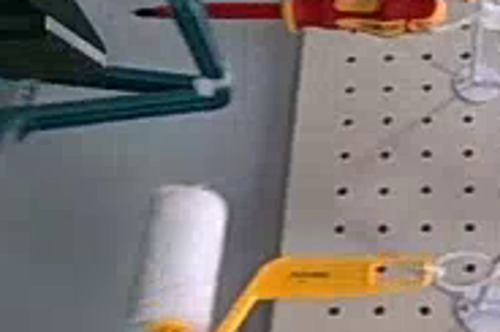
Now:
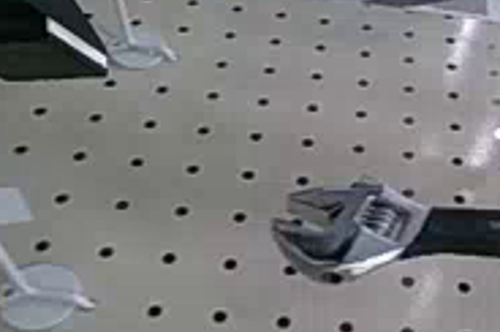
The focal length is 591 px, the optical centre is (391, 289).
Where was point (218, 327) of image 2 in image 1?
out of view
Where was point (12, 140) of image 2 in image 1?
[417, 182]
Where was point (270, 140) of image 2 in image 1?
out of view
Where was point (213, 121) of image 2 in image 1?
out of view
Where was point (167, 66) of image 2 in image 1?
out of view
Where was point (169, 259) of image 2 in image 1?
out of view
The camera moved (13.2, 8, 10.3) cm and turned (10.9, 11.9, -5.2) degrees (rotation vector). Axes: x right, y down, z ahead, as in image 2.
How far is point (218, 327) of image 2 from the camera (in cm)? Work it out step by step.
In image 1: out of view, so can't triangulate
Depth by eye: about 26.5 cm
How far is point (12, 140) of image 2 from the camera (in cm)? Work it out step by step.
In image 1: (417, 182)
Lens distortion: small
Without the rotation = (417, 182) rotated by (-10.9, -11.9, 5.2) degrees = (298, 292)
Disparity in x = 298 - 12 = 286 px
Pixels from centre = 298 - 391 = -93 px
Depth = (focal length * move right - pixels from centre * move ahead) / disparity = (591 * 13.2 - (-93) * 10.3) / 286 = (7801.2 - (-957.9)) / 286 = 8759.1 / 286 = 30.6 cm
